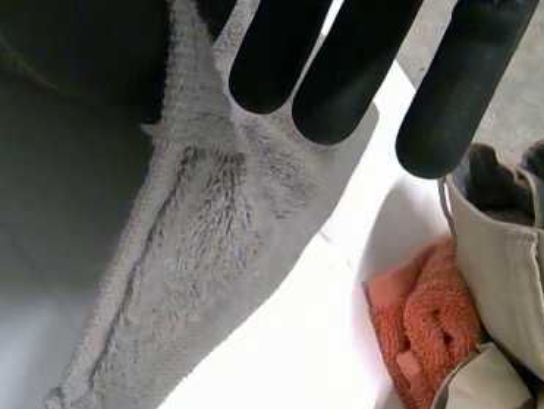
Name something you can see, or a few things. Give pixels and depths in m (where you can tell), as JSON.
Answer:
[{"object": "towel", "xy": [186, 239]}, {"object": "orange cloth", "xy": [427, 326], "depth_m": 0.283}]

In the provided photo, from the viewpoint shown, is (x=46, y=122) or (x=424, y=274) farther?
(x=424, y=274)

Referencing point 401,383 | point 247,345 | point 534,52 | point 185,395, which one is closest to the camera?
point 185,395

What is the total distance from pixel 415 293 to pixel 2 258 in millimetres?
198

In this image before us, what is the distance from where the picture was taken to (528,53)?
0.59 m

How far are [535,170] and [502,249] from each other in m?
0.14

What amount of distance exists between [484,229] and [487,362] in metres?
0.06

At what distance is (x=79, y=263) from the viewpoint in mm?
178

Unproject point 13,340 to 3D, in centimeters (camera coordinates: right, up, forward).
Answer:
(-6.7, -3.6, 15.1)

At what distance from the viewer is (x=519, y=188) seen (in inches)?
12.63

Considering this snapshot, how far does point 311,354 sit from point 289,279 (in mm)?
33

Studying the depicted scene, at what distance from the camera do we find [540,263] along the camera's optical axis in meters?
0.22

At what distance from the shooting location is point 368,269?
1.081ft

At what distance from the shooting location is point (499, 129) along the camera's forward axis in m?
0.63

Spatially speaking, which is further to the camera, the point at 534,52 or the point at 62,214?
the point at 534,52

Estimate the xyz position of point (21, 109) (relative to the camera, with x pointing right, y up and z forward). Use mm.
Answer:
(-82, 31, 185)

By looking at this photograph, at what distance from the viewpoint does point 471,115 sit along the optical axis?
11.8cm

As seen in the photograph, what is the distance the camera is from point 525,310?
0.23 metres
